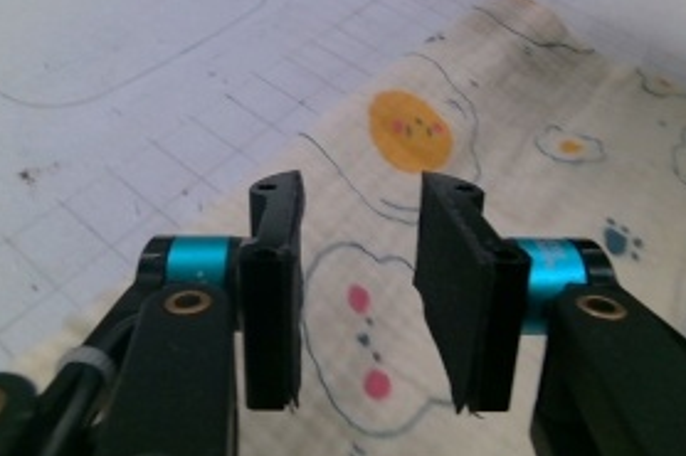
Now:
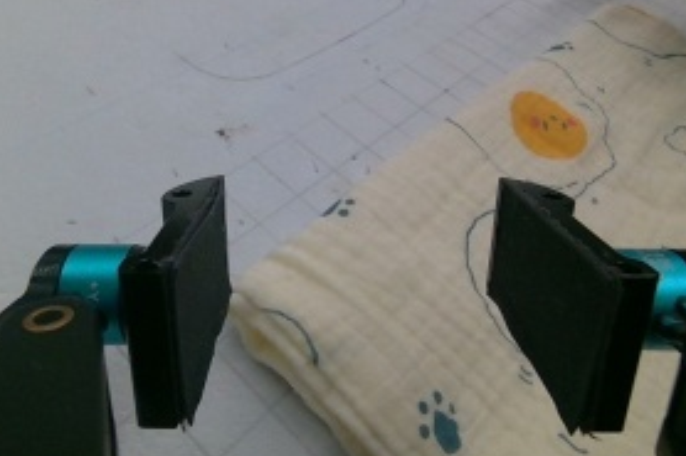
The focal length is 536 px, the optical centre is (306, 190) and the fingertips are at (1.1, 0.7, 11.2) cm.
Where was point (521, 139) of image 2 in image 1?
[380, 149]
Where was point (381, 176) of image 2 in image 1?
[216, 209]
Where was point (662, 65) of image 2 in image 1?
[541, 54]
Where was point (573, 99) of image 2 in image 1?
[443, 97]
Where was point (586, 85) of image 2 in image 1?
[458, 78]
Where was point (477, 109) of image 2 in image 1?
[334, 118]
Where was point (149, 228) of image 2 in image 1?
out of view
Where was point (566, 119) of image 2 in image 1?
[432, 123]
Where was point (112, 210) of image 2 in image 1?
out of view
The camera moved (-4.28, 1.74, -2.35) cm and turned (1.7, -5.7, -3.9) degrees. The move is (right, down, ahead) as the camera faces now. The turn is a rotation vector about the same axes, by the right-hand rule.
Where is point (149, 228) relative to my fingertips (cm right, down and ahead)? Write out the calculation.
In image 1: out of view, so can't triangulate
Depth by eye ≈ 17.6 cm
Right of the camera = (x - centre x) × depth / focal length = (149 - 306) × 17.6 / 536 = -5.2 cm
Down from the camera = (y - centre y) × depth / focal length = (228 - 190) × 17.6 / 536 = 1.2 cm
Offset = (right, down, depth) - fingertips = (-5.2, 1.2, 17.6) - (1.1, 0.7, 11.2) = (-6.3, 0.5, 6.4) cm
If I closed now, would that point be between the fingertips? no
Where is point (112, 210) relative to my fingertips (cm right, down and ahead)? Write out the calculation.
In image 1: out of view, so can't triangulate
Depth by eye ≈ 17.9 cm
Right of the camera = (x - centre x) × depth / focal length = (112 - 306) × 17.9 / 536 = -6.5 cm
Down from the camera = (y - centre y) × depth / focal length = (210 - 190) × 17.9 / 536 = 0.7 cm
Offset = (right, down, depth) - fingertips = (-6.5, 0.7, 17.9) - (1.1, 0.7, 11.2) = (-7.6, 0.0, 6.7) cm
If I closed now, would that point be between the fingertips? no
